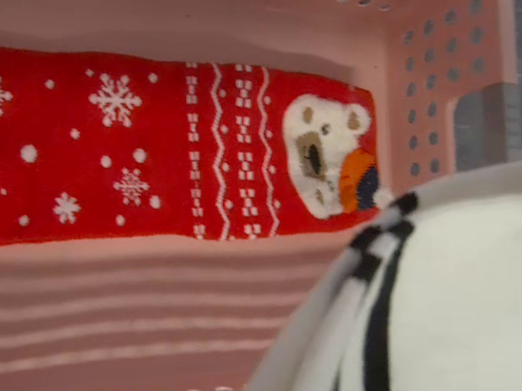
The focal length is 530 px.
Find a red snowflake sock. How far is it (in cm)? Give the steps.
Location: (17, 146)
Edges: (118, 55), (125, 235)
Size in pixels = √((125 − 118)² + (235 − 55)²) = 180 px
Physical size ≈ 7.9 cm
Depth = focal length × physical size ÷ size in pixels = 530 × 7.9 ÷ 180 = 23.3 cm
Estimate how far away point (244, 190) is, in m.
0.267
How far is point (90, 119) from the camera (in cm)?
24.3
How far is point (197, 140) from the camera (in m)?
0.258
